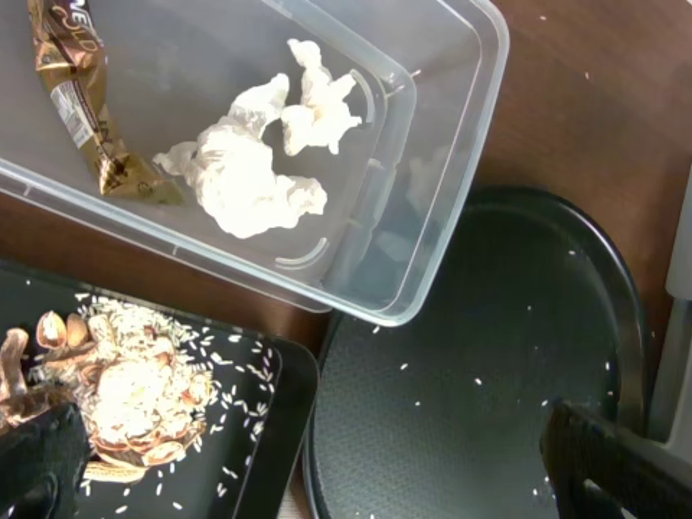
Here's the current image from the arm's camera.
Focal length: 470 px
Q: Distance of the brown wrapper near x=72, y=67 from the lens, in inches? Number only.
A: 9.2
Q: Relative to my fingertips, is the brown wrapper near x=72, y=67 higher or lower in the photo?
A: higher
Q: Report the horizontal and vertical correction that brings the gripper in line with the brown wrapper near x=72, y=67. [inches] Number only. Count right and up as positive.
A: [-4.8, +2.2]
